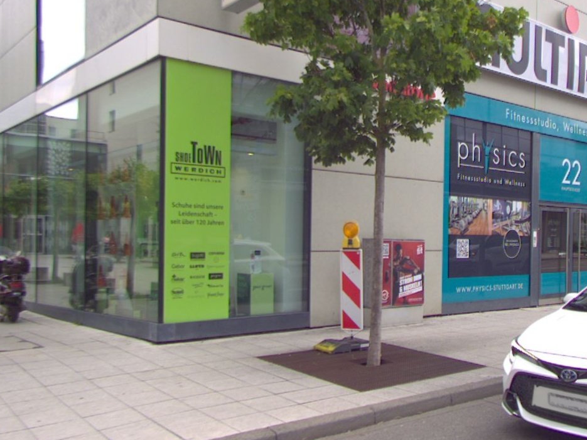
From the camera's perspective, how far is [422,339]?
341 inches

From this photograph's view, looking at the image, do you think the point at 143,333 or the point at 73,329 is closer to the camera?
the point at 143,333

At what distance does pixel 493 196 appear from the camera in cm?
1222

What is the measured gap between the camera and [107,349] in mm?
7907

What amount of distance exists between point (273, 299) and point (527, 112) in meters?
6.83

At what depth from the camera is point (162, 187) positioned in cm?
832

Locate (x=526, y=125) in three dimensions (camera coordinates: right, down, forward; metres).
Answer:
(4.91, -1.93, 12.73)

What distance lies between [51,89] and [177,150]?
5.00m

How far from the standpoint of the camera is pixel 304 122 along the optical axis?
7.15 m

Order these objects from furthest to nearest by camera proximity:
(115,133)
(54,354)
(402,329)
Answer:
(115,133)
(402,329)
(54,354)

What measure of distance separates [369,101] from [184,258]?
3.34 meters

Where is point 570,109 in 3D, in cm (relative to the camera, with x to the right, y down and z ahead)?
(633, -245, 1371)

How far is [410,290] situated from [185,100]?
4595 millimetres

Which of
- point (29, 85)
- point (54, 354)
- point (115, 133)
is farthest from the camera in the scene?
point (115, 133)

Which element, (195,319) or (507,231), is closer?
(195,319)

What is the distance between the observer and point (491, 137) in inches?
479

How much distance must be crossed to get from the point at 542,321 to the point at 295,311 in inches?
195

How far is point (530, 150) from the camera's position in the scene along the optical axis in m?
12.8

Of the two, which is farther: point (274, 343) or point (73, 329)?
point (73, 329)

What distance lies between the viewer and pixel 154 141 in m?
8.67

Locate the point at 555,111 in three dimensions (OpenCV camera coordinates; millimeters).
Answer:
(5832, -2335, 13369)

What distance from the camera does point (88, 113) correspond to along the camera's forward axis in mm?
10820

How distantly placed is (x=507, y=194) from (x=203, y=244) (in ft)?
22.4
